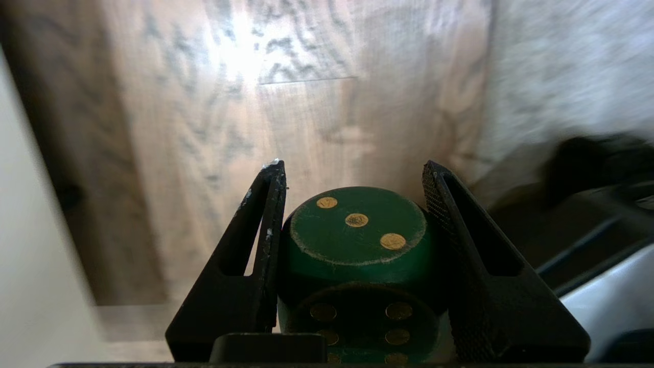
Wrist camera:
Input: Which one is less deep in the scene, the surface at column 551, row 257 or the surface at column 435, row 32?
[A] the surface at column 551, row 257
[B] the surface at column 435, row 32
Output: [A]
Input: distance camera the pale grey carpet at pixel column 561, row 77
[A] 79.4 centimeters
[B] 42.9 centimeters
Output: [B]
Input: is the camera less than 30 centimeters away from the surface at column 144, row 328
[A] No
[B] Yes
Output: [A]
